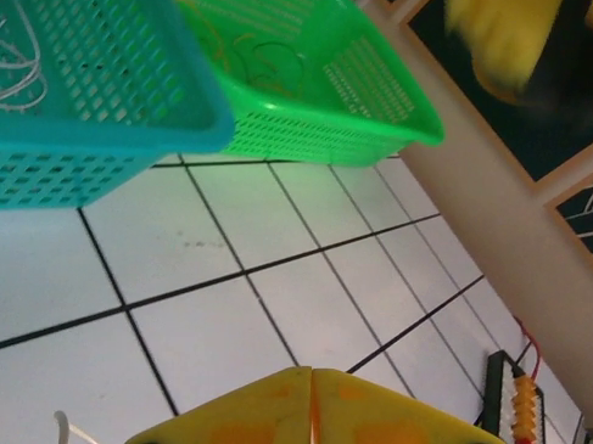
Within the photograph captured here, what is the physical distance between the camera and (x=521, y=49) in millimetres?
189

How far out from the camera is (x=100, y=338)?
0.842 ft

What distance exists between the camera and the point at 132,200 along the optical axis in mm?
325

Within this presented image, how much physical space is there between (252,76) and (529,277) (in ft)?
1.520

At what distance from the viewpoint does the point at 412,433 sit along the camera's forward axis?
0.070m

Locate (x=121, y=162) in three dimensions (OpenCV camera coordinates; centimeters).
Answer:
(-8.8, -3.0, 24.1)

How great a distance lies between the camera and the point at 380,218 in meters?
0.542

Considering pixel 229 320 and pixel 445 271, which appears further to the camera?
pixel 445 271

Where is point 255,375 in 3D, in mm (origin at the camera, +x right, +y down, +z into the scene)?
(-26, 98, 307)

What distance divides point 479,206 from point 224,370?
1.709ft

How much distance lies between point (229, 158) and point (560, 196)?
463 millimetres

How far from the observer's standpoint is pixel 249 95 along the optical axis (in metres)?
0.312

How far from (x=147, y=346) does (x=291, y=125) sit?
0.205 m

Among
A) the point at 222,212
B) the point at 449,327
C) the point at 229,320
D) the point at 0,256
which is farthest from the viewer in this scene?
the point at 449,327

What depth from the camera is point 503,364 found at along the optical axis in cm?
49.1

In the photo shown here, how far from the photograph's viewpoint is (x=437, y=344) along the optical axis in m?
0.465

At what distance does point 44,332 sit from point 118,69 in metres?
0.162

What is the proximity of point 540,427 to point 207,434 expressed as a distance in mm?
489

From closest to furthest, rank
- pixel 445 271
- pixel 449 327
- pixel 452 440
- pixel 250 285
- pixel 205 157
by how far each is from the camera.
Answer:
pixel 452 440 < pixel 250 285 < pixel 205 157 < pixel 449 327 < pixel 445 271

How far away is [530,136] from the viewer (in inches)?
25.59

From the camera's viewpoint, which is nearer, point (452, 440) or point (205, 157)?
point (452, 440)

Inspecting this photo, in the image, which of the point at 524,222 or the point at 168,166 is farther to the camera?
the point at 524,222

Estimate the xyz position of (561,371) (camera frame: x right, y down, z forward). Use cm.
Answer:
(36.3, 20.4, 65.2)
